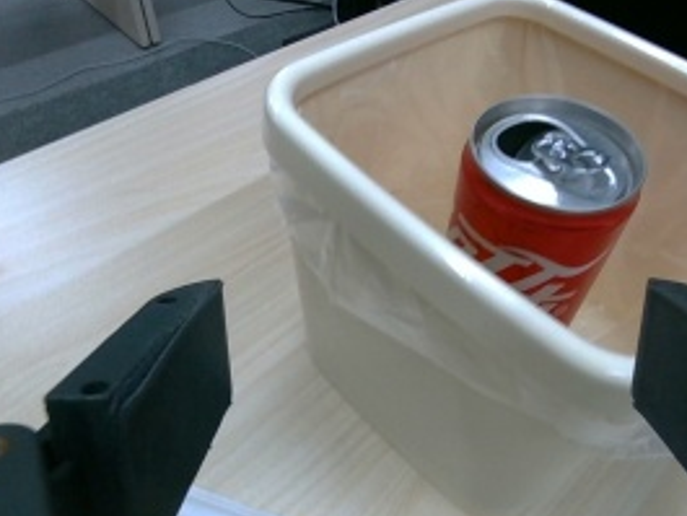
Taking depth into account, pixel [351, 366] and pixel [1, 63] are 179.3 centimeters apart.
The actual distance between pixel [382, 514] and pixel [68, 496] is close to 20.4 centimeters.
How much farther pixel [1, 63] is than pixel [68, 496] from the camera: 158.7 centimeters.
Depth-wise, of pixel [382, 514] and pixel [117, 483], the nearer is pixel [117, 483].
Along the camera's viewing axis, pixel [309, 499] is 25.0 centimeters out.
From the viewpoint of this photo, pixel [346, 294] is 18.6 centimeters away.
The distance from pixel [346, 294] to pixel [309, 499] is 11.6 centimeters.
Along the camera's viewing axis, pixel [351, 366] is 24.8 centimeters out.
